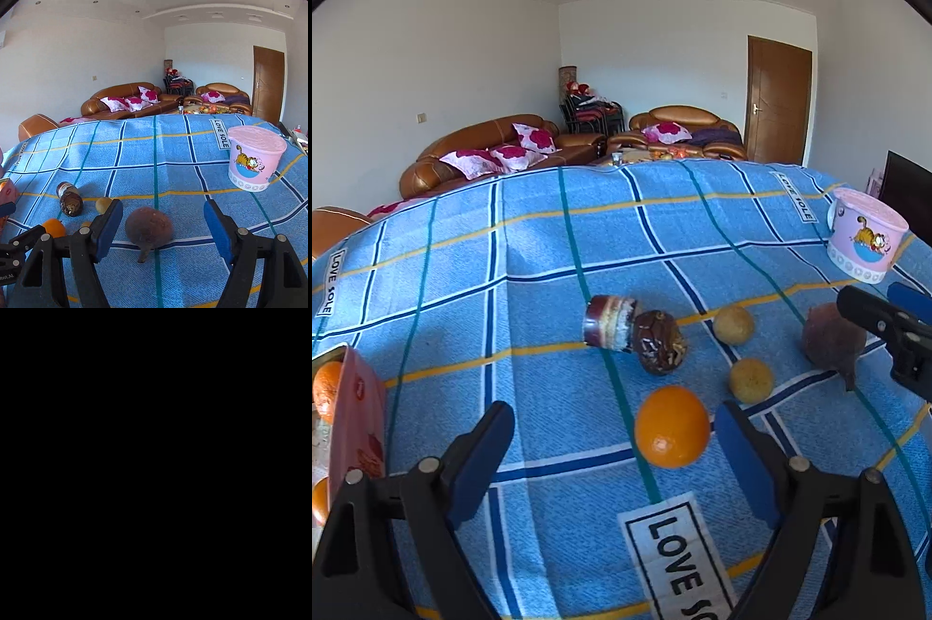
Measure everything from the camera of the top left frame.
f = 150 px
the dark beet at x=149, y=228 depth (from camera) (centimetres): 12.3
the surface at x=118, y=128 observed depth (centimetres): 34.6
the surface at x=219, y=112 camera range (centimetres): 177.5
